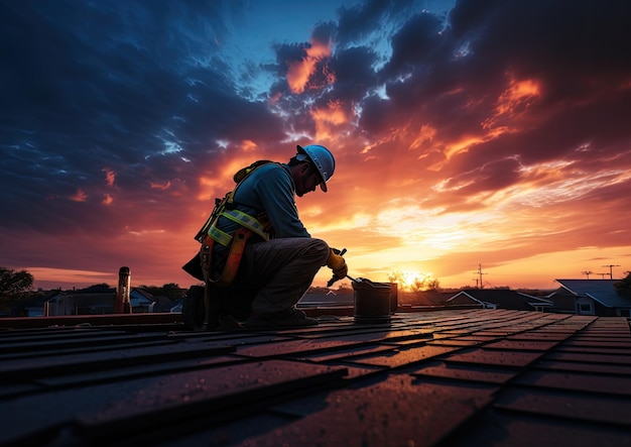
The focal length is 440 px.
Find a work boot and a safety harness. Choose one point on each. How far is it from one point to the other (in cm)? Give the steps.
Work boot: at (279, 320), depth ≈ 201.0 cm
Safety harness: at (226, 238), depth ≈ 195.6 cm
Gap in the image plane ≈ 44.0 cm
Depth gap = 201.0 − 195.6 = 5.4 cm
Total distance = √(gap in the image plane² + depth gap²) = √(44.0² + 5.4²) = 44.3 cm
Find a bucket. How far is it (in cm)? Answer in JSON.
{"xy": [372, 301], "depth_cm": 238.7}
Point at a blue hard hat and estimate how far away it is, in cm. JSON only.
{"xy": [320, 161], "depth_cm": 243.3}
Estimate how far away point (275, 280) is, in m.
2.04
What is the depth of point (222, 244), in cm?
195.2
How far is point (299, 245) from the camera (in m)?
2.01
